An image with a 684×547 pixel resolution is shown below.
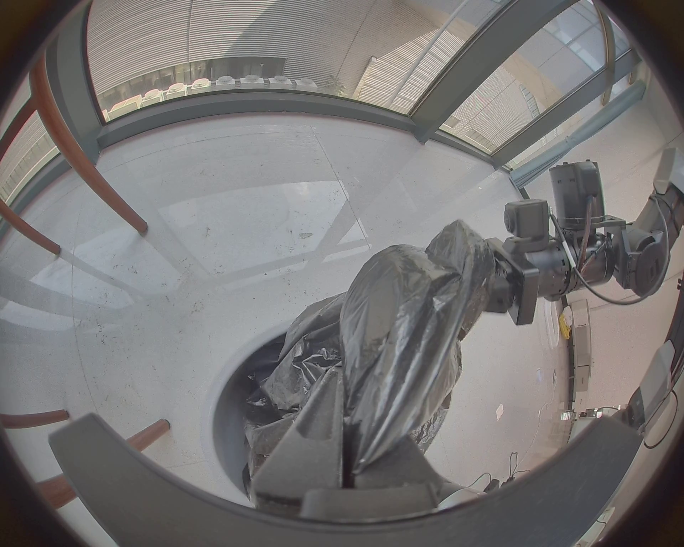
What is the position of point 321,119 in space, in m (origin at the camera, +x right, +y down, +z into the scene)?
(-0.081, -0.614, 0.609)

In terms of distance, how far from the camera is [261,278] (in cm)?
38.0

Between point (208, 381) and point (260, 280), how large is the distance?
0.233 metres

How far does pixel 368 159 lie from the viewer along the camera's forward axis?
24.89 inches

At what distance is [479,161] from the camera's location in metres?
1.309

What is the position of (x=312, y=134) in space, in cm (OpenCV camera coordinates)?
(-10.2, -49.6, 56.6)

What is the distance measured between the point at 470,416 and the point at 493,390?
0.647 ft

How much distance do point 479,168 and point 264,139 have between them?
168.7cm

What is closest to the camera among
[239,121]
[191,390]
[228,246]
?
[191,390]

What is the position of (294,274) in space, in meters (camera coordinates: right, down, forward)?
(-0.107, 0.003, 0.412)

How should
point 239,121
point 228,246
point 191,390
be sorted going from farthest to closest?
point 239,121
point 228,246
point 191,390

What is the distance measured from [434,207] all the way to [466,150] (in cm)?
108.3

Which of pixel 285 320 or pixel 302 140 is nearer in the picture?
pixel 285 320

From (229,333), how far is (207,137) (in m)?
0.577

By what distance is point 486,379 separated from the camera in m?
0.563

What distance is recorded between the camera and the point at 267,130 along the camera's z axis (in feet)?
1.635

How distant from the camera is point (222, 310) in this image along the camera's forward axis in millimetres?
330

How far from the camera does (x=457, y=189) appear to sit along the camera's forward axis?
2.824 feet

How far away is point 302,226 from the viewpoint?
1.487ft

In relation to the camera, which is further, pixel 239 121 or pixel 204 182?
pixel 239 121

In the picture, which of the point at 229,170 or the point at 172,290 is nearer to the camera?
the point at 172,290

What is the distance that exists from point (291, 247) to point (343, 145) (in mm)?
468

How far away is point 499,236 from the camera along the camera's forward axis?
94.7cm
